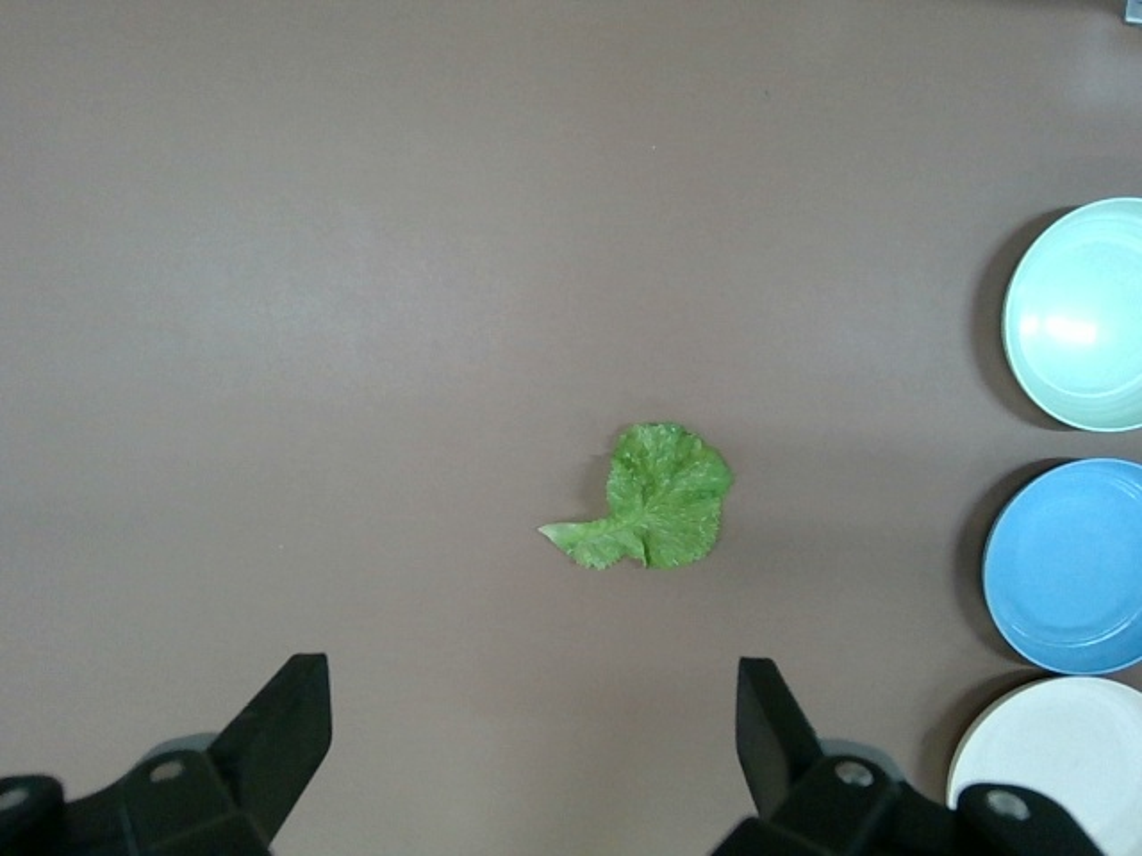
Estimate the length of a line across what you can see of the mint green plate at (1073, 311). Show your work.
True span ≈ 18.2 cm
Edges: (1072, 213), (1072, 425)
Apparent span = 425 − 213 = 212 px
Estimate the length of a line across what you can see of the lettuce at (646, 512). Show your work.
True span ≈ 14.4 cm
Edges: (599, 568), (706, 444)
Apparent span = √((706 − 599)² + (568 − 444)²) = 164 px
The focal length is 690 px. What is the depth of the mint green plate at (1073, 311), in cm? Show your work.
Depth = focal length × true span / apparent span = 690 × 18.2 / 212 = 59.2 cm
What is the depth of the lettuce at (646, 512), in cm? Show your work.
Depth = focal length × true span / apparent span = 690 × 14.4 / 164 = 60.6 cm
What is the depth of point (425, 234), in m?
0.587
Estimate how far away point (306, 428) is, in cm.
59.9
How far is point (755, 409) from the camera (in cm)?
61.2
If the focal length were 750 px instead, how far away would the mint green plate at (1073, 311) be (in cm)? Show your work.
Depth = focal length × true span / apparent span = 750 × 18.2 / 212 = 64.4 cm
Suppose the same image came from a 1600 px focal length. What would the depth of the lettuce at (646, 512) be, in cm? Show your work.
Depth = focal length × true span / apparent span = 1600 × 14.4 / 164 = 140.5 cm
